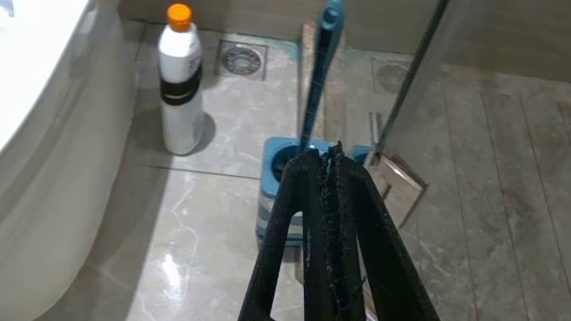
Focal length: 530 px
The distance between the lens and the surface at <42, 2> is 0.46 m.
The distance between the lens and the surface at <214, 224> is 0.78 m.
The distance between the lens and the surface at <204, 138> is 0.87 m.
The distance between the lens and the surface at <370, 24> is 0.94 m.
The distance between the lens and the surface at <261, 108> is 0.92 m.
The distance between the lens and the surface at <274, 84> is 0.96 m.
